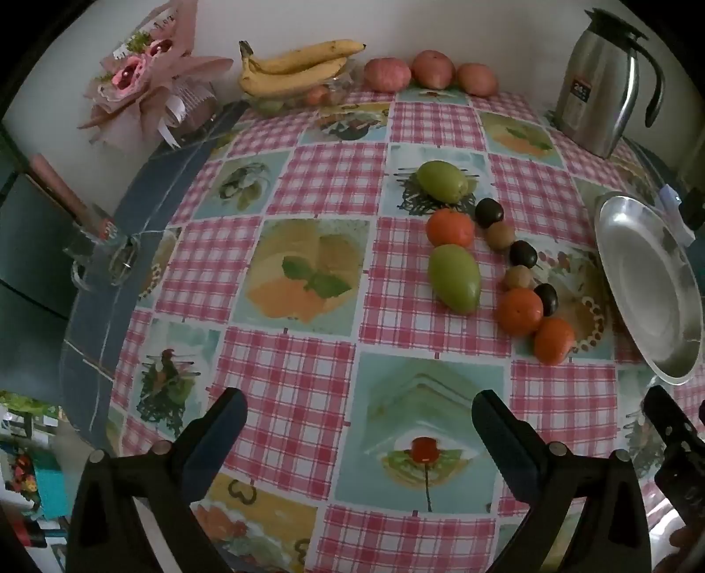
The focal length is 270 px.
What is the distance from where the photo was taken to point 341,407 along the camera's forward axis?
7.38 inches

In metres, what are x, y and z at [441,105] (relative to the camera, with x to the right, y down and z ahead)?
(0.126, -0.306, 0.306)

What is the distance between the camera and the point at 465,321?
0.199 meters

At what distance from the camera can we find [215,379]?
209 mm

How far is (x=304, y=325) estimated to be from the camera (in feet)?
0.711

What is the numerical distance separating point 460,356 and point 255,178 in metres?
0.307

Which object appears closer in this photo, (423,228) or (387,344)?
(387,344)

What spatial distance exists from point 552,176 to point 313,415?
36.9cm

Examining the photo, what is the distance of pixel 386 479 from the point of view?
161mm

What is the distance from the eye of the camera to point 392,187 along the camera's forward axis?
25.7cm

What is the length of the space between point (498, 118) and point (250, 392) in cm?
46.5

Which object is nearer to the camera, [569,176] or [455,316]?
[455,316]

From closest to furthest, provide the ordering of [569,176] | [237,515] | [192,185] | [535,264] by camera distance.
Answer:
[237,515]
[535,264]
[569,176]
[192,185]

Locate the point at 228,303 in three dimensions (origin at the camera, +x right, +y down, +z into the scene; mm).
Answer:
(-122, -6, 236)

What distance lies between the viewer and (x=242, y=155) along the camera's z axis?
32.2 cm

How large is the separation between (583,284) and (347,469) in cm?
26.3

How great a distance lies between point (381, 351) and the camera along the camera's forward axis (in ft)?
0.656
